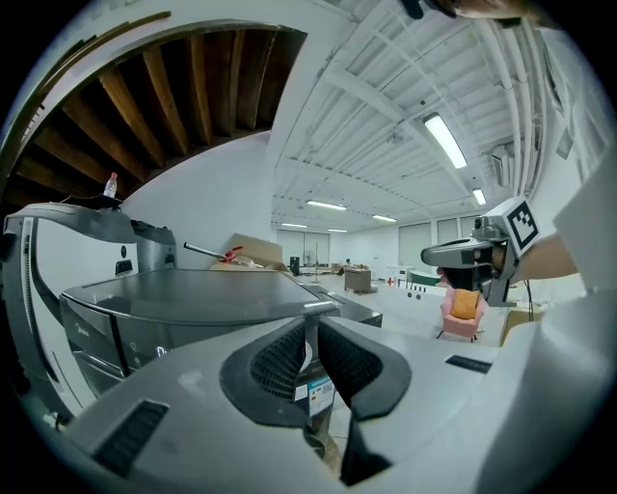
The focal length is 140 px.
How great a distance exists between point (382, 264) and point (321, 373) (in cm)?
609.3

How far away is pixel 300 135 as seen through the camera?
174.8 cm

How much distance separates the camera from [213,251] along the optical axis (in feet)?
4.516

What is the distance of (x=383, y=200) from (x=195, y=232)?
4135 mm

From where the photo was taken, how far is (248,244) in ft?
4.815

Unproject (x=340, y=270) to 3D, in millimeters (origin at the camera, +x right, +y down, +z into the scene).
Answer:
(1290, 1030, 6172)

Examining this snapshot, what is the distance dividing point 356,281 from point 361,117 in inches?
155.33

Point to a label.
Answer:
(318,391)

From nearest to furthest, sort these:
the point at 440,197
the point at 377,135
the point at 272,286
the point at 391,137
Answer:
the point at 272,286 < the point at 391,137 < the point at 377,135 < the point at 440,197

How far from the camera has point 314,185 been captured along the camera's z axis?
3.222 m

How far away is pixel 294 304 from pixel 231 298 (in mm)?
130

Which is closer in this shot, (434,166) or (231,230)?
(231,230)

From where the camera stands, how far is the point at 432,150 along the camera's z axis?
4.452ft

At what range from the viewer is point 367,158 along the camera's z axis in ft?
7.041

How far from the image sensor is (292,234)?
592.1 cm

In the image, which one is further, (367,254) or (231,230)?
(367,254)

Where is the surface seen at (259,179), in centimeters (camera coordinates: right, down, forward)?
(-61.5, -80.7, 161.3)

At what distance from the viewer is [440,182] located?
2350 millimetres
